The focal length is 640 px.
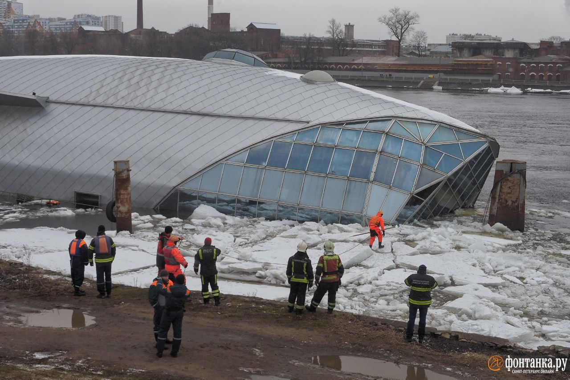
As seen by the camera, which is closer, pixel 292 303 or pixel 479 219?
pixel 292 303

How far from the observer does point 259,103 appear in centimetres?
2972

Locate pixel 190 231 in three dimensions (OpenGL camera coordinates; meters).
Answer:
(-3.71, -1.61, -25.05)

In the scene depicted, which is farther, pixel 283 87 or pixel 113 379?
pixel 283 87

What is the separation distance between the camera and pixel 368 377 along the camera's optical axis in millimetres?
11945

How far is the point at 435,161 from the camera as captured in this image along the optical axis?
26.6 meters

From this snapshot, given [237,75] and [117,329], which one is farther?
[237,75]

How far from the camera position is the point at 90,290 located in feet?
54.8

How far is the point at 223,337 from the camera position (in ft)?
44.5

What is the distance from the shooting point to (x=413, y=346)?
13.7m

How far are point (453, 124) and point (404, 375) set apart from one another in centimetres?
1799

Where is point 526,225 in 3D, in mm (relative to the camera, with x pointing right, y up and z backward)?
(10713, -1590, -28359)

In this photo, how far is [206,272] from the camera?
15.2m

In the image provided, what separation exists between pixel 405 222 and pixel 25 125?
1966 centimetres

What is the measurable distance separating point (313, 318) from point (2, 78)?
2732 cm

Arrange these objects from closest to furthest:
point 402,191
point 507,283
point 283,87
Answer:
point 507,283, point 402,191, point 283,87

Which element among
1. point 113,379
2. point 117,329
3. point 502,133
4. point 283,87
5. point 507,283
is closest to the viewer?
point 113,379

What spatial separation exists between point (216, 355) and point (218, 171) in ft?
52.5

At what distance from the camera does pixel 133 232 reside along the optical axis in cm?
2498

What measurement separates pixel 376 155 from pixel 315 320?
12.5 m

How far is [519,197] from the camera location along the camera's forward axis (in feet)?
86.1

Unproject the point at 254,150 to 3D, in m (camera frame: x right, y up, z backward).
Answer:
(-1.31, 1.74, -27.88)

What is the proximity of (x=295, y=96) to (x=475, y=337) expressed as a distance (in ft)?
56.6
